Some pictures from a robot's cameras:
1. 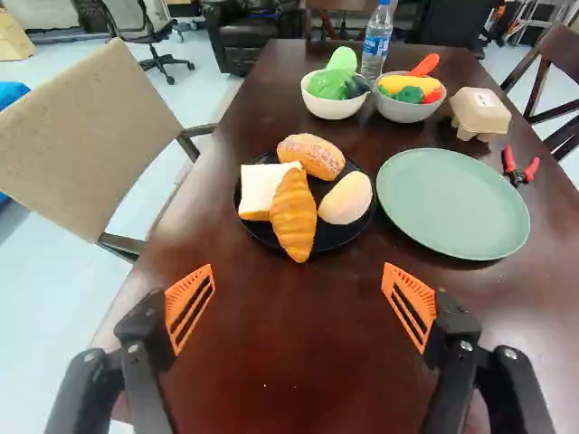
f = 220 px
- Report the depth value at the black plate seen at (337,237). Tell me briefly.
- I'd say 34.7 centimetres.
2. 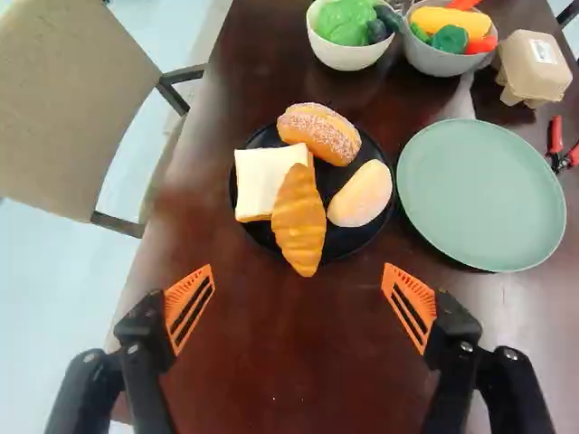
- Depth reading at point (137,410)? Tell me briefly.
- 8.0 centimetres, roughly.
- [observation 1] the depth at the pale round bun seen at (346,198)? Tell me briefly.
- It's roughly 33.9 centimetres from the lens.
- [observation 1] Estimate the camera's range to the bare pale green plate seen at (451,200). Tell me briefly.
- I'd estimate 39.5 centimetres.
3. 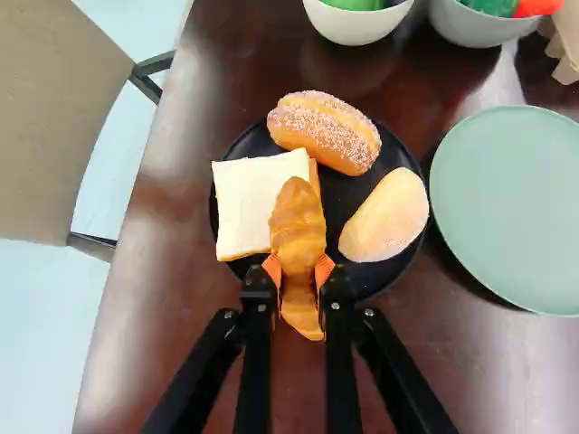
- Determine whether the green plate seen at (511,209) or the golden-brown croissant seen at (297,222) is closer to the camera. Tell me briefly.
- The nearer one is the golden-brown croissant.
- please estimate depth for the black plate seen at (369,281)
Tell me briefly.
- Depth: 23.4 centimetres.
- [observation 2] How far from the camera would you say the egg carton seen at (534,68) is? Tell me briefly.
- 34.0 centimetres from the camera.
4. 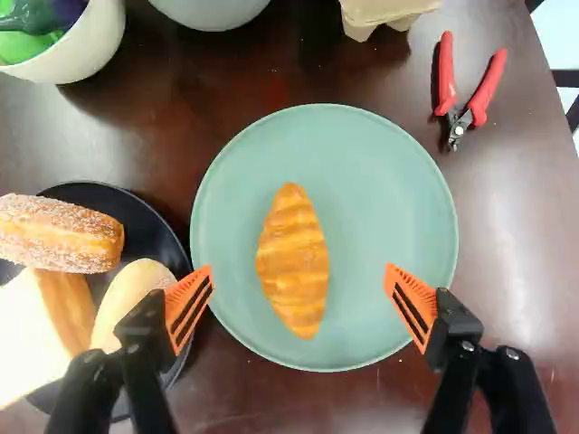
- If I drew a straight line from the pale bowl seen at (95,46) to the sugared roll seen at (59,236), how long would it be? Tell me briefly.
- They're about 19.2 centimetres apart.
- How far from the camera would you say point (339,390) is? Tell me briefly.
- Around 22.0 centimetres.
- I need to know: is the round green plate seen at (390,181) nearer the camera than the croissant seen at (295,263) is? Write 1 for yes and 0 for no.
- 0
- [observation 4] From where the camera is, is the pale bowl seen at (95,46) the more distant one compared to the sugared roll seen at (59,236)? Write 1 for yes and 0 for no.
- 1
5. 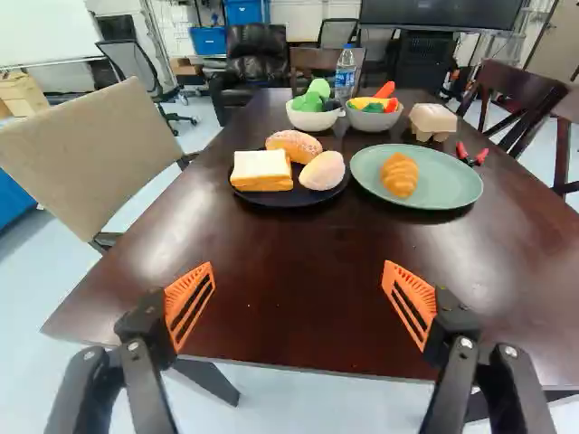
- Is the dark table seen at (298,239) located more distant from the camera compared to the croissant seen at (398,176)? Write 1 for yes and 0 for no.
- 0
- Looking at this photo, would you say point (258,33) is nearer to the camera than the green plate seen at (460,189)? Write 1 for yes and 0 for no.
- 0
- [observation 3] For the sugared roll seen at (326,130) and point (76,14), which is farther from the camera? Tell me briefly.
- My answer is point (76,14).
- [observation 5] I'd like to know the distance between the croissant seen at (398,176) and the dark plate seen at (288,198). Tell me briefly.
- Approximately 21.1 centimetres.
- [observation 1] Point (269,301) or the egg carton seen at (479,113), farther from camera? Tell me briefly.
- It's the egg carton seen at (479,113).
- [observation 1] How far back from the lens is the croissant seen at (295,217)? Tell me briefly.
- Looks like 29.6 centimetres.
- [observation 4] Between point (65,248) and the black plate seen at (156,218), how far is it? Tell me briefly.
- Somewhere around 7.3 centimetres.
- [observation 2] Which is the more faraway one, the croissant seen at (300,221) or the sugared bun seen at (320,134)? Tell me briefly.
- The sugared bun, by depth.
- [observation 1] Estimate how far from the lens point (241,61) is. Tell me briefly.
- That's 212.4 centimetres.
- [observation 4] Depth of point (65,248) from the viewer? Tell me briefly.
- 18.1 centimetres from the camera.
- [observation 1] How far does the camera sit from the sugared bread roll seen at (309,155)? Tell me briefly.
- Roughly 39.6 centimetres from the viewpoint.
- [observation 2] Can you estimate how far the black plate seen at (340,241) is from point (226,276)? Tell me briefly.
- 17.2 centimetres
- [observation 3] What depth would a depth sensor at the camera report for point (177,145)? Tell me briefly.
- Close to 30.1 centimetres.
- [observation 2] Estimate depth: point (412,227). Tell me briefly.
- It's 32.7 centimetres away.
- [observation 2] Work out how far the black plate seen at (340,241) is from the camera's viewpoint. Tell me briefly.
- Maybe 31.4 centimetres.
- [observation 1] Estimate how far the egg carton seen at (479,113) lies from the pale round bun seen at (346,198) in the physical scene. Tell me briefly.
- Best guess: 38.6 centimetres.
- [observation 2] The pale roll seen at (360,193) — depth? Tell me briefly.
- Close to 28.8 centimetres.
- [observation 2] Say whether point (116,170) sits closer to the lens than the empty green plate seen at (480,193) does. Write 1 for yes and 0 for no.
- 0
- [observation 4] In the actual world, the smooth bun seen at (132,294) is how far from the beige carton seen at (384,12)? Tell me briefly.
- Close to 33.4 centimetres.
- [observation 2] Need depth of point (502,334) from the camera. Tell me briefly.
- The depth is 28.0 centimetres.
